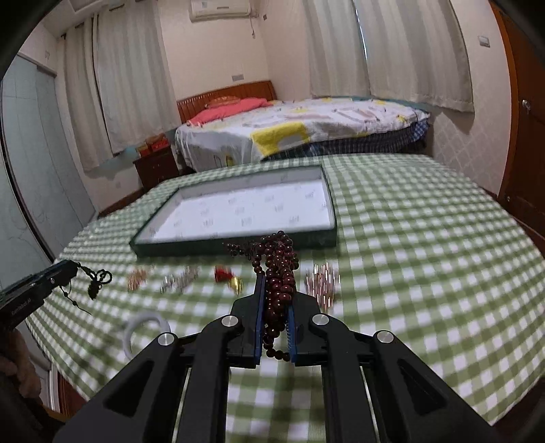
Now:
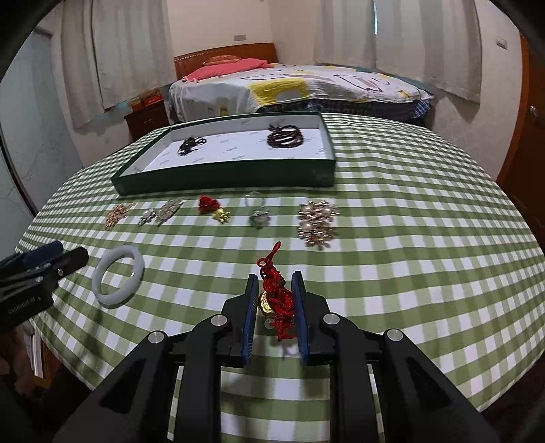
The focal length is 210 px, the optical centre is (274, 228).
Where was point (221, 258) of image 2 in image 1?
hidden
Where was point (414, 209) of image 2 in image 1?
[413, 259]
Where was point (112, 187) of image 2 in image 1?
[129, 248]
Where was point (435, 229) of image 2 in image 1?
[433, 276]
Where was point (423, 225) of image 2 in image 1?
[422, 275]
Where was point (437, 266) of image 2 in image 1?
[433, 314]
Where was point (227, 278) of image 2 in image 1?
hidden
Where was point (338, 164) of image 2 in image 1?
[340, 220]
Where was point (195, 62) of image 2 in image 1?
[197, 105]
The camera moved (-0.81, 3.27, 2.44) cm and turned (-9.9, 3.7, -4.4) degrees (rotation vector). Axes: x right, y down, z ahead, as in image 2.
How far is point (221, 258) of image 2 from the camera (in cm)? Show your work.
Match in image 1: hidden, so can't triangulate
Depth ≈ 17.3 cm
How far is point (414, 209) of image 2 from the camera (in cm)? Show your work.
Match in image 1: (413, 259)
Lens distortion: too large to triangulate
Depth ≈ 19.4 cm
